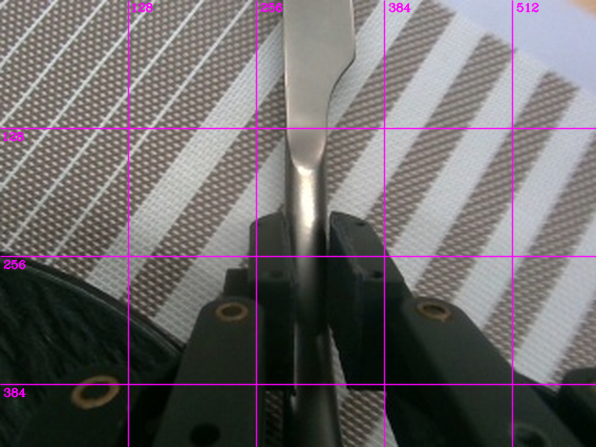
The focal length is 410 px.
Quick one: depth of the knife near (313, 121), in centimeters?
The knife near (313, 121) sits about 9.9 cm away.
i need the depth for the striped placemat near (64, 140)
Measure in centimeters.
Roughly 11.6 cm.
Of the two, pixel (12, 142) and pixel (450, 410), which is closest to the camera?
The nearer one is pixel (450, 410).
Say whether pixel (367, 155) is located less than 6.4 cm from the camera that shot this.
no
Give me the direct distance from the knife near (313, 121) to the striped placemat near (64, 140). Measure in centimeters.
roughly 7.5 cm
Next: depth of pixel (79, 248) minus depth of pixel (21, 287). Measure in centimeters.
My estimate is 2.3 cm.
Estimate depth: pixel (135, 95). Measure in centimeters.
Around 11.9 cm.
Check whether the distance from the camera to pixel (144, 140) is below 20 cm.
yes
